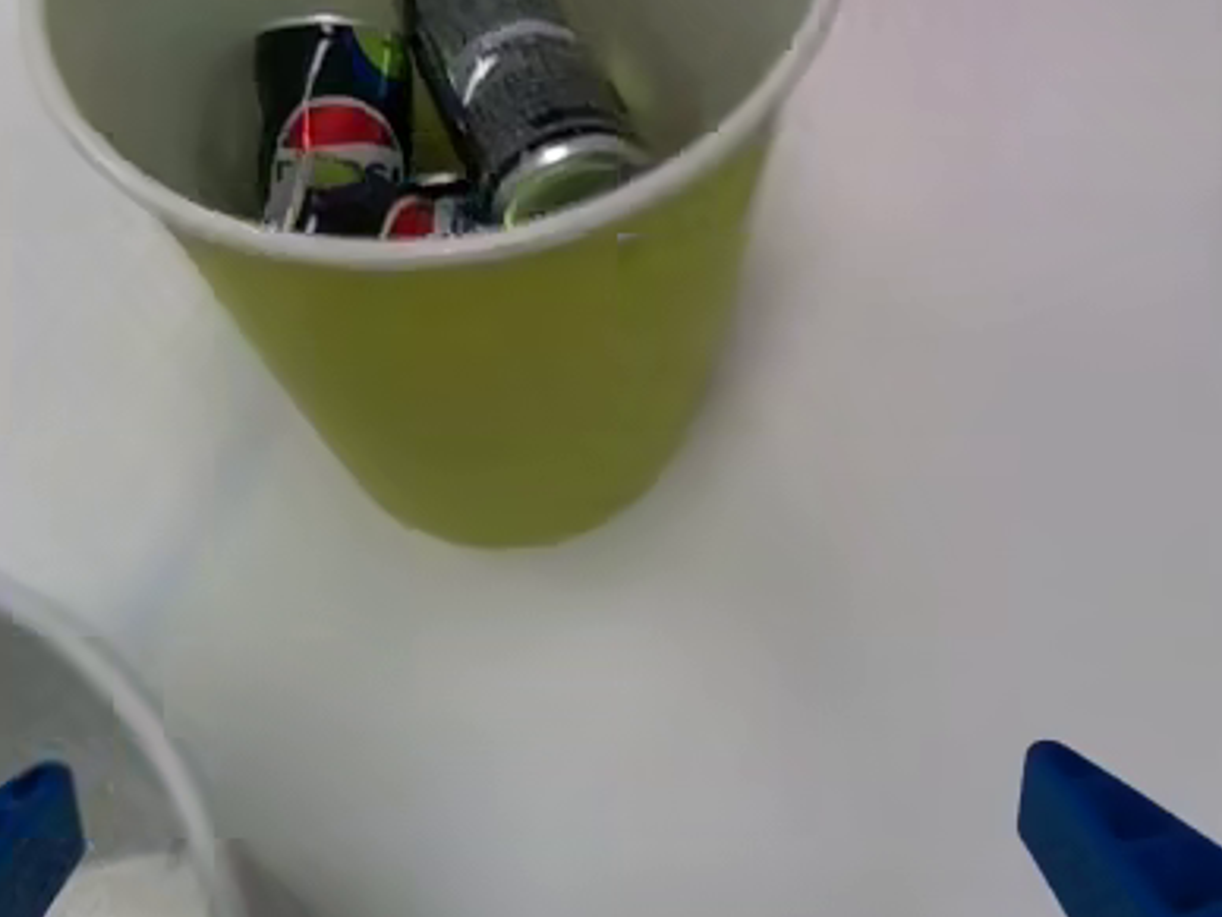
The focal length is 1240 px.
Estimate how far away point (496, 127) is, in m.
0.368
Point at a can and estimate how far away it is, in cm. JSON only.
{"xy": [533, 115], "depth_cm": 36.4}
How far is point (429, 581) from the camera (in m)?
0.474
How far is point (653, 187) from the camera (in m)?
0.270
